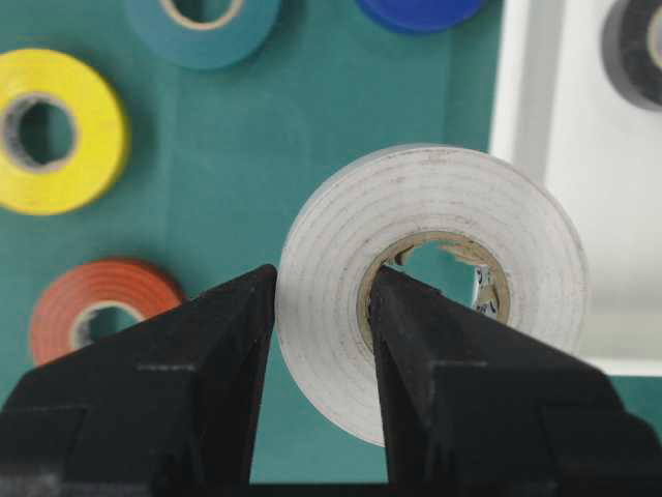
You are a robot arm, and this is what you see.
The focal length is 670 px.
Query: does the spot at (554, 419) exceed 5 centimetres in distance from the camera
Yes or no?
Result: yes
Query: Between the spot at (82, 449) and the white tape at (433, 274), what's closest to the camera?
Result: the spot at (82, 449)
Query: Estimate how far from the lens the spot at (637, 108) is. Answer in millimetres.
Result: 326 millimetres
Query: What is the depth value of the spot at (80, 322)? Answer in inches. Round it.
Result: 12 inches
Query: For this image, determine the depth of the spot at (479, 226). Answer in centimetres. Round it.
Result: 15 centimetres
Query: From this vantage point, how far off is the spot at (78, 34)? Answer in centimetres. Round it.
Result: 30 centimetres
